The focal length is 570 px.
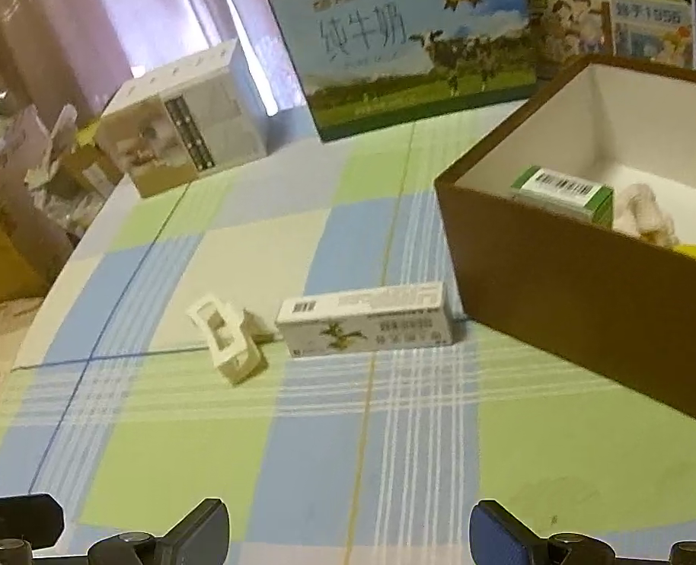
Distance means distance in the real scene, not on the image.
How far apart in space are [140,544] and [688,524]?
292 millimetres

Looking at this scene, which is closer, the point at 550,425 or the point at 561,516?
the point at 561,516

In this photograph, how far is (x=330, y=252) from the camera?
0.524m

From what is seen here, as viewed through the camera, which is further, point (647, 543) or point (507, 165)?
point (507, 165)

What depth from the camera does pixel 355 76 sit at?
0.633m

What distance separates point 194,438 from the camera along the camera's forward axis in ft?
1.328

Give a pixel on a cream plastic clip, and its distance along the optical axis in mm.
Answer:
(229, 336), 452 mm

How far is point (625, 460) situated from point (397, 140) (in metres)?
0.453

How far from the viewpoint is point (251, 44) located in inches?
60.59

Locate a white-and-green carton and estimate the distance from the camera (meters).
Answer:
(365,322), 0.404 meters

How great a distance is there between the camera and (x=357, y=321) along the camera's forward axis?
40.5cm

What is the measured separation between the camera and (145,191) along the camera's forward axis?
0.723 metres

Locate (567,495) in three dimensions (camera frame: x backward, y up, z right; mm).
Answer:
(-292, -118, 126)

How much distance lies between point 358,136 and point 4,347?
0.943 metres

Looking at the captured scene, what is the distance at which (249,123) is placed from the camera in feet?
2.230

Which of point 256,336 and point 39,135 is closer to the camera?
point 256,336

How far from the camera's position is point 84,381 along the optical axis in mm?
495

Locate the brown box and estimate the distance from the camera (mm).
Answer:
(693,336), 264 mm

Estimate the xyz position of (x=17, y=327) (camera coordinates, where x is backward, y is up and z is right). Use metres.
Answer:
(-1.148, -0.076, -0.753)

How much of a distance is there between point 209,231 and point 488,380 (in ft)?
1.209
